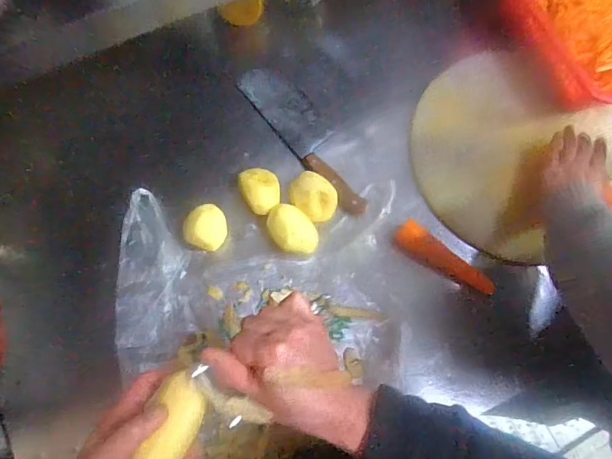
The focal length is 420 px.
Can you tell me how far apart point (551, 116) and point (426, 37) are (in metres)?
0.231

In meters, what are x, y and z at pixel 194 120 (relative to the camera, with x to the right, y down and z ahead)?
(-0.174, -0.170, 0.655)

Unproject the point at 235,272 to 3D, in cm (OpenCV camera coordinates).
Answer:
(-10.0, 6.0, 59.4)

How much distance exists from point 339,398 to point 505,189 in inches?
16.92

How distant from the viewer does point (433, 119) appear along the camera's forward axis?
654mm

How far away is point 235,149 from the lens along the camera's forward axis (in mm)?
662

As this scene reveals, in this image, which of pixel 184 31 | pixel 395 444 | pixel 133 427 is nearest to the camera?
pixel 133 427

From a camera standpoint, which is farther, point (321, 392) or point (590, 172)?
point (590, 172)

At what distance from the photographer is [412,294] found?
0.594 m

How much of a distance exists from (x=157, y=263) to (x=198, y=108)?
25.2cm

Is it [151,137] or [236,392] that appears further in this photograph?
[151,137]

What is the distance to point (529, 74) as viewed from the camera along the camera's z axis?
0.615 meters

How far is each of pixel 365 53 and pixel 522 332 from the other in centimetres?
50.4

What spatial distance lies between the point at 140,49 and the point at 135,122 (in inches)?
4.09

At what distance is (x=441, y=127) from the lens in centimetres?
65.3

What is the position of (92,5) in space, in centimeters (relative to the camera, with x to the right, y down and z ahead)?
(-28.1, -29.4, 55.3)

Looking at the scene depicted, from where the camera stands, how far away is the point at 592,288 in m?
0.520

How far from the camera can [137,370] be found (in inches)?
21.17

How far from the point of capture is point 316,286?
59.8 centimetres

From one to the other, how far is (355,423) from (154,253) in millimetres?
370

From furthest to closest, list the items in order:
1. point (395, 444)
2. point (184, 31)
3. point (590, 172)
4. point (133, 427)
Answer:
point (184, 31), point (590, 172), point (395, 444), point (133, 427)

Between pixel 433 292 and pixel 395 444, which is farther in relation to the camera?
pixel 433 292

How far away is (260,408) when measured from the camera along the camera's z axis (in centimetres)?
33.8
